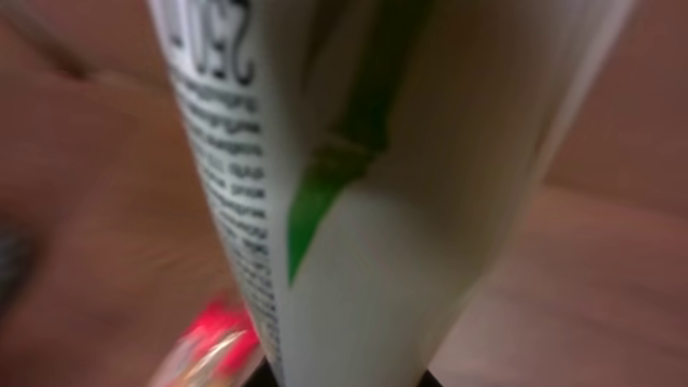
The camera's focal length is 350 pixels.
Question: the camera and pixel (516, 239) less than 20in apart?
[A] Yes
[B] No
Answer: [A] Yes

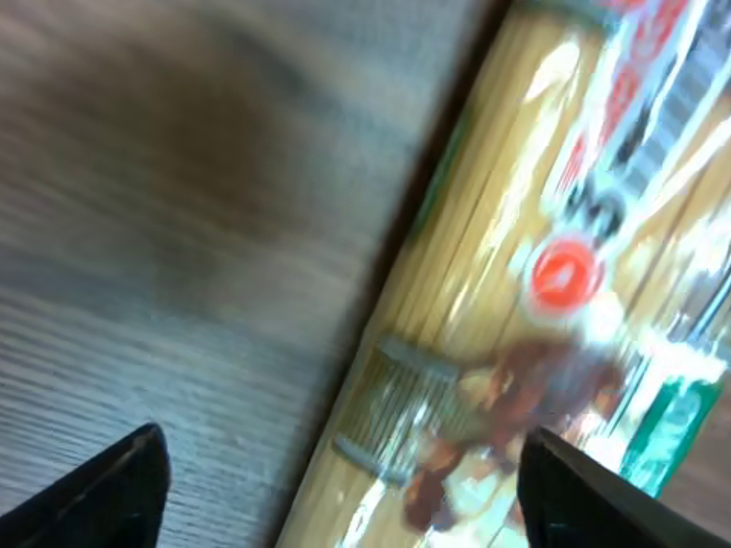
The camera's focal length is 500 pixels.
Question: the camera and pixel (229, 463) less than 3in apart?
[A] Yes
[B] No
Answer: [B] No

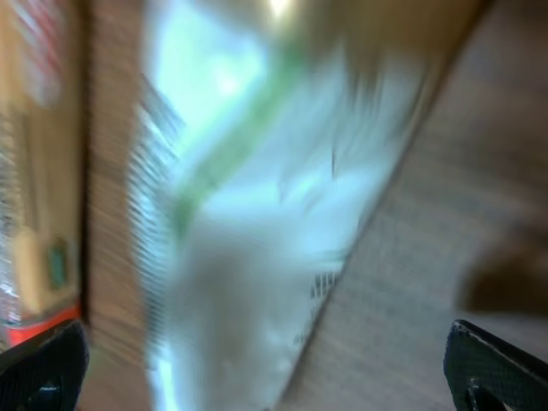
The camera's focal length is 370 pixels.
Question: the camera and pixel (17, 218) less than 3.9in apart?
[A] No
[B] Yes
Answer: [A] No

